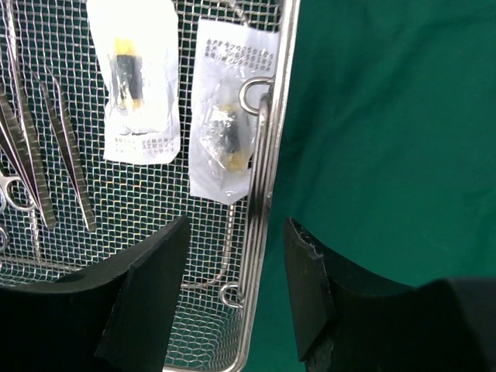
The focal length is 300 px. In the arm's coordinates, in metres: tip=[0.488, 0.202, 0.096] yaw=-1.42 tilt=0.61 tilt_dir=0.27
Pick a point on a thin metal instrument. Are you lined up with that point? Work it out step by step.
Thin metal instrument: pixel (63, 129)
Spot straight below the gripper: (246, 190)
Error right in the image ≈ -0.131 m
Error up in the image ≈ 0.038 m
Image right, in the arm's axes = (cos(yaw), sin(yaw)) = (cos(-1.42), sin(-1.42)) = (0.150, -0.989)
Image up, in the arm's axes = (-sin(yaw), cos(yaw)) = (0.989, 0.150)
Move = error right × image right + error up × image up = -0.131 × (0.150, -0.989) + 0.038 × (0.989, 0.150) = (0.018, 0.135) m
New position = tip + move = (0.488, 0.202) + (0.018, 0.135) = (0.506, 0.337) m
Distance to move = √(0.018² + 0.135²) = 0.136 m
Lined up (within 0.02 m)? 0.136 ≥ 0.02, so no
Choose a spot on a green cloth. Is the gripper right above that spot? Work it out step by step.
Green cloth: pixel (386, 172)
Spot straight below the gripper: (246, 190)
Error right in the image ≈ 0.094 m
Error up in the image ≈ 0.014 m
Image right, in the arm's axes = (cos(yaw), sin(yaw)) = (cos(-1.42), sin(-1.42)) = (0.150, -0.989)
Image up, in the arm's axes = (-sin(yaw), cos(yaw)) = (0.989, 0.150)
Move = error right × image right + error up × image up = 0.094 × (0.150, -0.989) + 0.014 × (0.989, 0.150) = (0.028, -0.091) m
New position = tip + move = (0.488, 0.202) + (0.028, -0.091) = (0.516, 0.111) m
Distance to move = √(0.028² + (-0.091)²) = 0.095 m
Lined up (within 0.02 m)? 0.095 ≥ 0.02, so no
